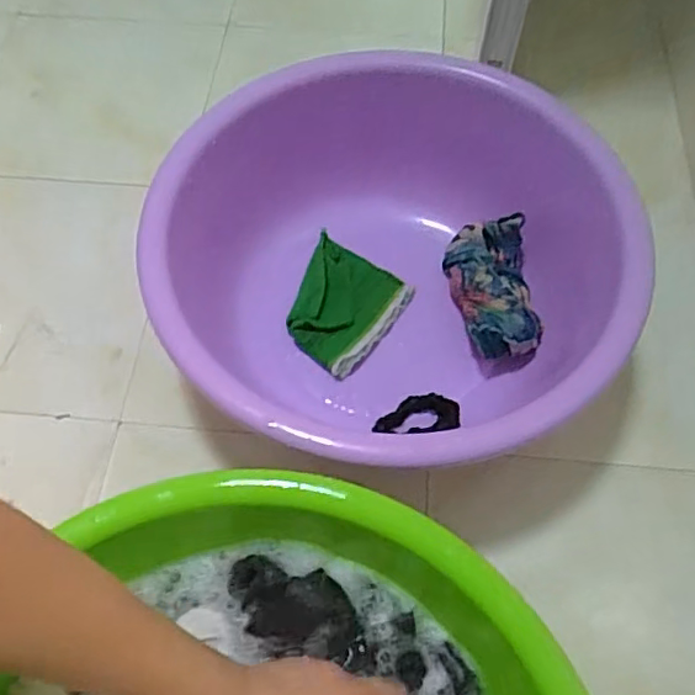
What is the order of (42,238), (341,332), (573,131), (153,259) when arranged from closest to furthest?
(153,259) < (573,131) < (341,332) < (42,238)

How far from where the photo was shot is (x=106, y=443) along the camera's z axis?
67.3cm

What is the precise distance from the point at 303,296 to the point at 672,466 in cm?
39.5

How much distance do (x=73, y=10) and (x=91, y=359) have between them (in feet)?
1.91

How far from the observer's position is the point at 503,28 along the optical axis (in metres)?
0.84

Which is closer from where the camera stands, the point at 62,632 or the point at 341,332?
the point at 62,632

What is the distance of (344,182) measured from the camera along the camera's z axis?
746mm

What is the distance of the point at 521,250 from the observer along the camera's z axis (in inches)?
28.30

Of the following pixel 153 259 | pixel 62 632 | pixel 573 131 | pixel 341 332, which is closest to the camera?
pixel 62 632

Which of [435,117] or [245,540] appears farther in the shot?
[435,117]

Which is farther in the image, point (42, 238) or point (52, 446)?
point (42, 238)

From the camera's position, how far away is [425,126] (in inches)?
28.03

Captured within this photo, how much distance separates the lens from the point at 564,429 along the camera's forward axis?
2.145ft

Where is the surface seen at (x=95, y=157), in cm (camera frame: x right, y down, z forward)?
(-30.6, -23.1, 84.4)

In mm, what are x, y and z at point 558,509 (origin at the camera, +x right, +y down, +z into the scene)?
(192, 147, 631)

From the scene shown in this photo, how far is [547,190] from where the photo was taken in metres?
0.68

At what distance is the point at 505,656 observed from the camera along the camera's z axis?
0.52 meters

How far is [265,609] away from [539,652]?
190 millimetres

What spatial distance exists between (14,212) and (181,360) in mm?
405

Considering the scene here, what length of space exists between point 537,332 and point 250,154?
33.6cm

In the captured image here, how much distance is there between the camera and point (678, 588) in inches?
24.09

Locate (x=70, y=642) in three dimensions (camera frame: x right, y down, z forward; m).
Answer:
(-0.132, 0.141, 0.333)

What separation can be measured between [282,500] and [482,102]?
0.44 metres
